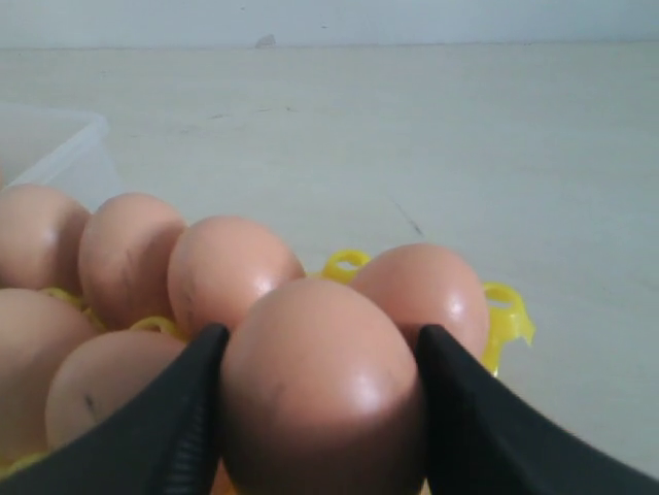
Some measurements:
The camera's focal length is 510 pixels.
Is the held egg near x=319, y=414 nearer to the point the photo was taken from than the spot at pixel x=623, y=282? Yes
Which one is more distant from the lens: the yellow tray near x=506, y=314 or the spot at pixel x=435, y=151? The spot at pixel x=435, y=151
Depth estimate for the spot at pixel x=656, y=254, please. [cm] 21.1 centimeters
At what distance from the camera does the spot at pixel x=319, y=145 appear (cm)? 31.4 centimeters
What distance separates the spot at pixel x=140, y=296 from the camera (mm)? 165 millimeters
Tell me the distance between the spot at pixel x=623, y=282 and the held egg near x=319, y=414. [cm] 16.9 centimeters
